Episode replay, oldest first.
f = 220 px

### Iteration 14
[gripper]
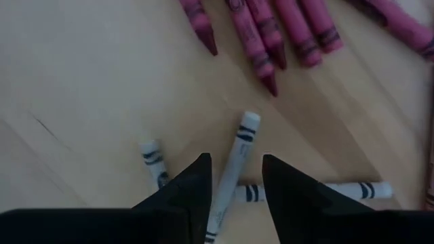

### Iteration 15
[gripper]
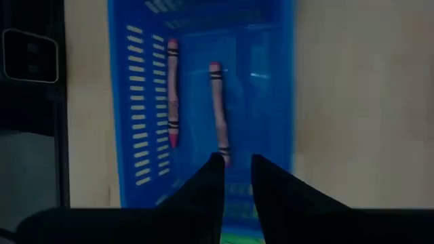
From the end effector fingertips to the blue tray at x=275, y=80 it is 8.4 cm.

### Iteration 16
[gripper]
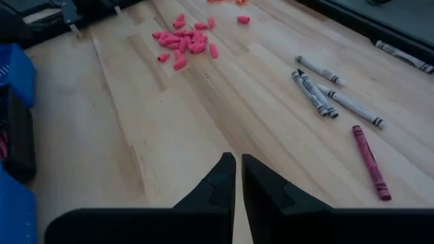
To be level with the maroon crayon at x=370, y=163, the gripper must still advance 9.9 cm.
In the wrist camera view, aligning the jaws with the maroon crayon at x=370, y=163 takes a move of 14.1 cm to the right and 6.0 cm down.

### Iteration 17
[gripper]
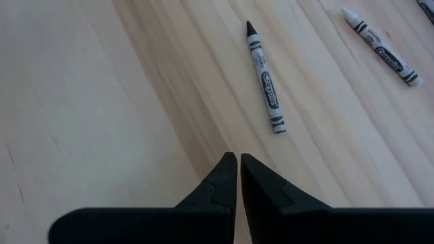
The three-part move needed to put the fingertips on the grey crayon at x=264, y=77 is 2.2 cm to the right, 3.0 cm up and 7.1 cm forward.

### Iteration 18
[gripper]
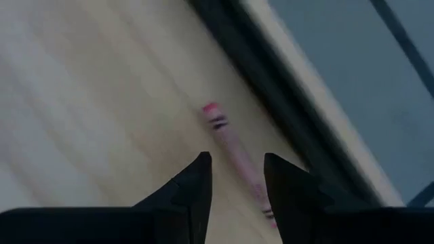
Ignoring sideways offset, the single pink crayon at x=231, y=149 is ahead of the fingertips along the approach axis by 2.0 cm.
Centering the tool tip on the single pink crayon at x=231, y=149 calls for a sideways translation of 0.4 cm to the left.
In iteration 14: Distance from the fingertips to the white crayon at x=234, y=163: 0.8 cm.

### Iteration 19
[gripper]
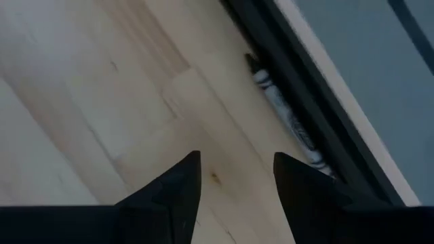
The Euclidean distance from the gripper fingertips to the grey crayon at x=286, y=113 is 4.7 cm.
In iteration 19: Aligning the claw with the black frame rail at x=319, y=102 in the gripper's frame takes 4.5 cm to the right and 2.3 cm up.
